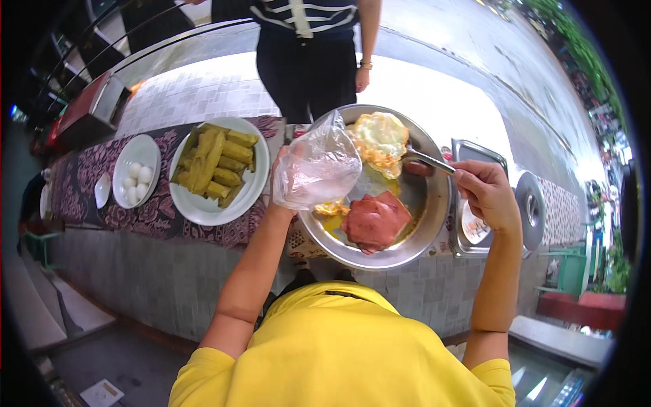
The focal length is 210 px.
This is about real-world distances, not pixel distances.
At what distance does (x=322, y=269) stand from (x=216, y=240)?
0.892m

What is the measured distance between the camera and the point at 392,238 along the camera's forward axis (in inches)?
18.40

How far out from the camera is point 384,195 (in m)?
0.486

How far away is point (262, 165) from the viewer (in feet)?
1.432

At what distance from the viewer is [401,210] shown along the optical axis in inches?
18.99

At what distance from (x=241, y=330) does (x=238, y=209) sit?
26.1 cm

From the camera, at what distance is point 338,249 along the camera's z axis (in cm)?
46.4

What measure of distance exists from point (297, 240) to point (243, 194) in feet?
0.522

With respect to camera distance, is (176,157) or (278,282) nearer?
(176,157)

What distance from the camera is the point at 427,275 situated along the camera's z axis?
1.325 metres

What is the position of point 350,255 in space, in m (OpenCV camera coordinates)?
(0.074, 0.097, 0.460)

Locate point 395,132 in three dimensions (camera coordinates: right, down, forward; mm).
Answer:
(113, -115, 275)

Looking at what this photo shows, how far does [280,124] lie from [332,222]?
26.8 centimetres

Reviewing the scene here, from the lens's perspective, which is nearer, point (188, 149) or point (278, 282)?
point (188, 149)

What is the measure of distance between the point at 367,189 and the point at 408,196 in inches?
4.34

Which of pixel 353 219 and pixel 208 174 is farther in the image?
pixel 353 219

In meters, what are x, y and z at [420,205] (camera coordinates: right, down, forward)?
(0.261, -0.016, 0.489)

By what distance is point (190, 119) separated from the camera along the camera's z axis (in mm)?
1345

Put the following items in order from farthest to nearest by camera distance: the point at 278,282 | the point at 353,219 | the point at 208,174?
the point at 278,282, the point at 353,219, the point at 208,174

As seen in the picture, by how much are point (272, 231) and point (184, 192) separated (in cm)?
29.6

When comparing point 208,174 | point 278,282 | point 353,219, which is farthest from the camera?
point 278,282

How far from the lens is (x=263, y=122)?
467 millimetres

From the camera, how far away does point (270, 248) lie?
12.22 inches
